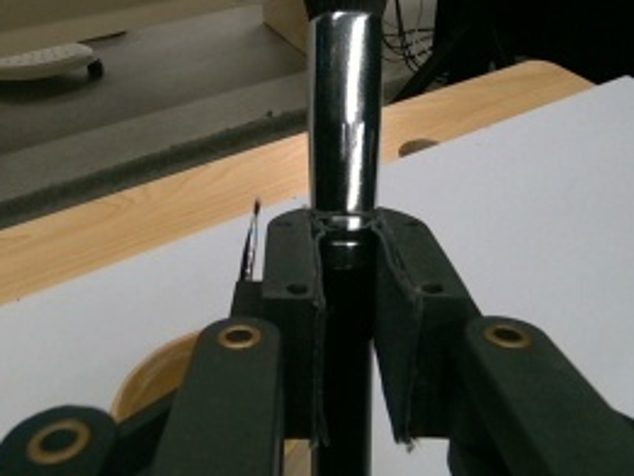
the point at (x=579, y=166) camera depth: 441 mm
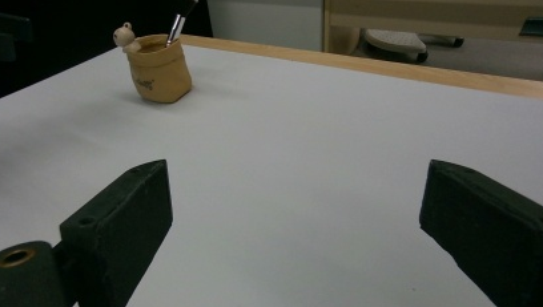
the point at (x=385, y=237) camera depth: 227 mm
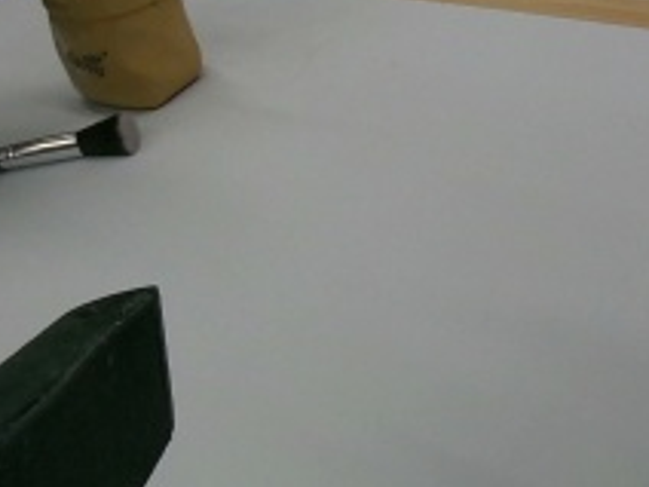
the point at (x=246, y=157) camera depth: 361 mm
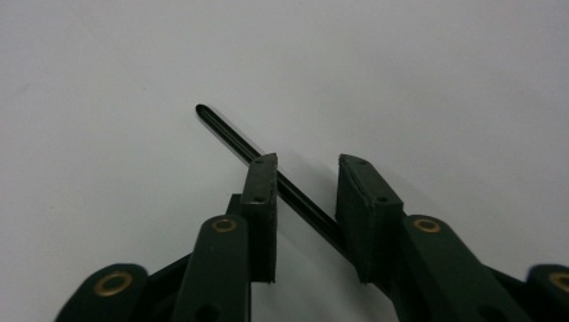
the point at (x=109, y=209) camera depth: 111 mm
